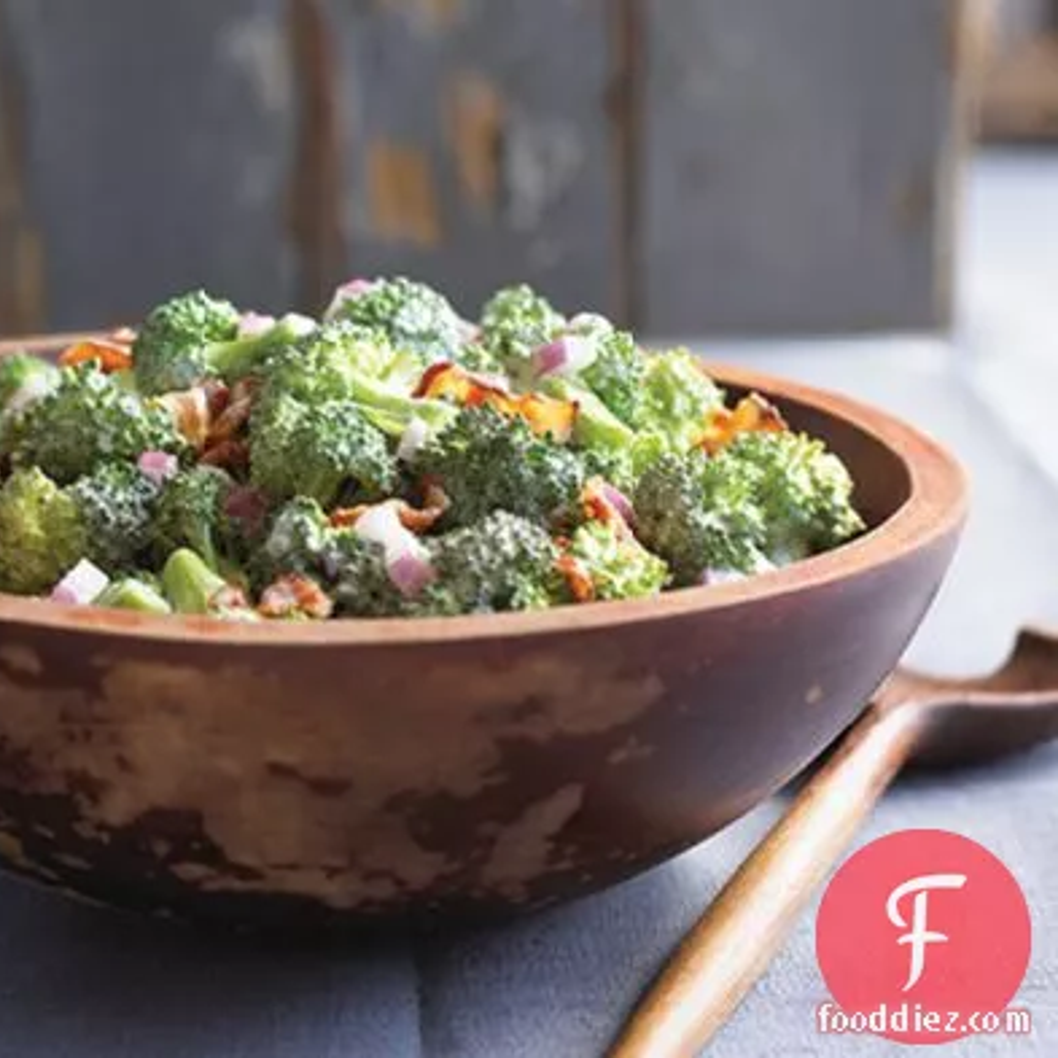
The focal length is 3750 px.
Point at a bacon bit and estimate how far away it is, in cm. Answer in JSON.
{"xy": [499, 399], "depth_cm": 88.8}
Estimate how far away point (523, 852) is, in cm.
81.8
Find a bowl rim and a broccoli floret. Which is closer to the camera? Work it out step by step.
Bowl rim: pixel (687, 601), depth ~ 79.6 cm
Broccoli floret: pixel (351, 378), depth ~ 89.0 cm
Depths: 79.6 < 89.0
Closer: bowl rim
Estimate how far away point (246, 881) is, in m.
0.82
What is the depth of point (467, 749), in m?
0.79
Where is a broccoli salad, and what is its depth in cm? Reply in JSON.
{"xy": [351, 464], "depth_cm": 85.9}
